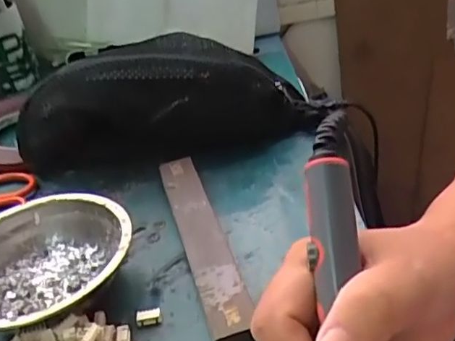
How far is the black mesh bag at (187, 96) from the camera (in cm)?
52.6
